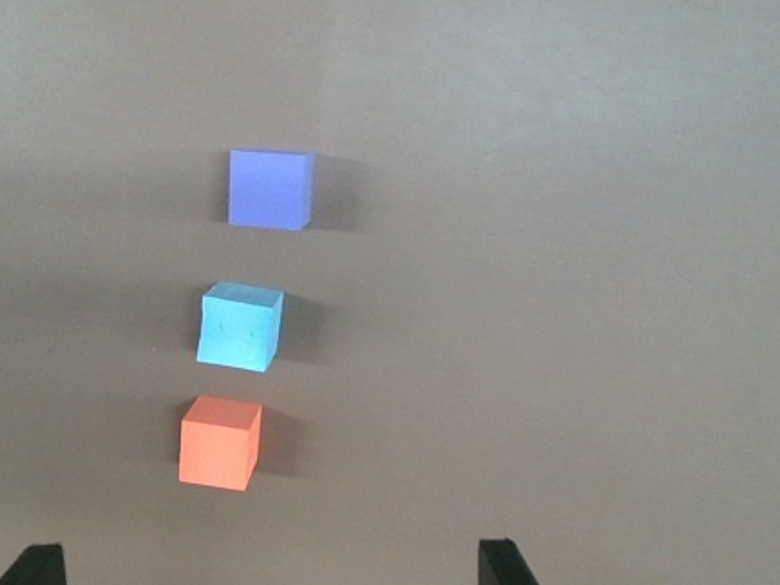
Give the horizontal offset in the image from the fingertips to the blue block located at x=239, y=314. 0.053 m to the left, more or less.
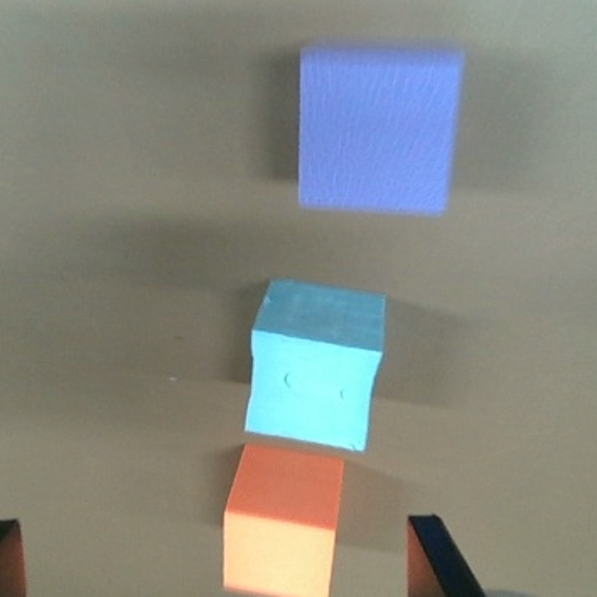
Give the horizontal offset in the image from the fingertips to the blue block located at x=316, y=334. 0.040 m to the right, more or less.
